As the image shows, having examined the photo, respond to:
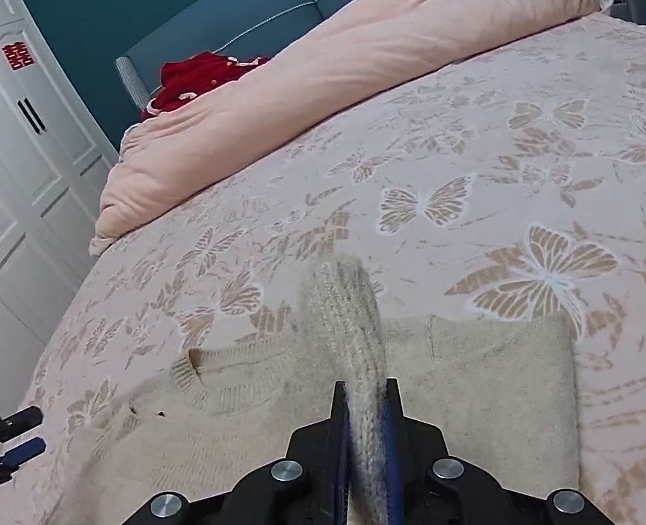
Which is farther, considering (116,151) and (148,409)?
(116,151)

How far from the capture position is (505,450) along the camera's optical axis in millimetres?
189

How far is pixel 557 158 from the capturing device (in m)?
0.411

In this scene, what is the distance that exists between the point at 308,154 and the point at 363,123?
135 millimetres

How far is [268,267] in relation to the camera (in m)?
0.523

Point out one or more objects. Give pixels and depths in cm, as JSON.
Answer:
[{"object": "beige knit sweater", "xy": [483, 379], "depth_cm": 23.5}]

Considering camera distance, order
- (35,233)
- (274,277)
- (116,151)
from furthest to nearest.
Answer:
(116,151)
(35,233)
(274,277)

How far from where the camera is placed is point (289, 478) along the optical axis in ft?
0.237

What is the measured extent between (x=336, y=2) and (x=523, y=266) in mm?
1629

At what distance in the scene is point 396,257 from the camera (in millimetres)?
411

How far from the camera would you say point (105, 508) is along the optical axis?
1.006 ft

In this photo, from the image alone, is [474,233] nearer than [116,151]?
Yes

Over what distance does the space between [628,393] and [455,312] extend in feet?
0.527

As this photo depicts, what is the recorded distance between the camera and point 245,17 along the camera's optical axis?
1520 millimetres

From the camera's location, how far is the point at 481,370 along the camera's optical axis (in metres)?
0.241

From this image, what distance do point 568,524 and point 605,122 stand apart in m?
0.576

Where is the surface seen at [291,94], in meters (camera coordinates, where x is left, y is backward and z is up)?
(0.085, -0.917, 0.419)

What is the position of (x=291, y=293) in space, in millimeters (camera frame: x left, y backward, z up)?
(37, -450, -35)
